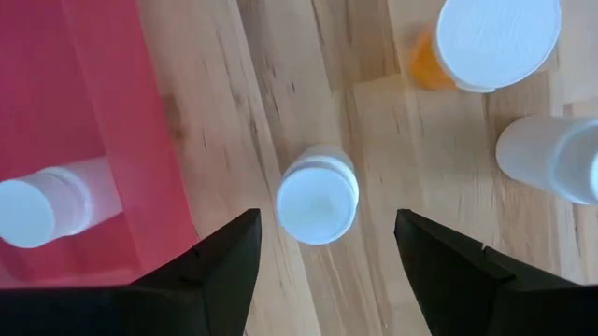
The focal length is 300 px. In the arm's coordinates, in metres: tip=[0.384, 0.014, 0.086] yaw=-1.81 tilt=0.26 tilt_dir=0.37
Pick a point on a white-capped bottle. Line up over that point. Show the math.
White-capped bottle: pixel (318, 198)
Where the gripper would land: (337, 203)
Error right in the picture: about -0.008 m
Error up in the picture: about 0.002 m
Picture right, in the arm's axes = (cos(yaw), sin(yaw)) = (cos(-1.81), sin(-1.81)) = (-0.237, -0.972)
Picture up, in the arm's axes = (-sin(yaw), cos(yaw)) = (0.972, -0.237)
Move = error right * picture right + error up * picture up = -0.008 * (-0.237, -0.972) + 0.002 * (0.972, -0.237) = (0.004, 0.007) m
New position = tip + move = (0.384, 0.014) + (0.004, 0.007) = (0.388, 0.021) m
Distance to move = sqrt(0.004^2 + 0.007^2) = 0.008 m
Lined up before moving (within 0.02 m)? 0.008 < 0.02, so yes
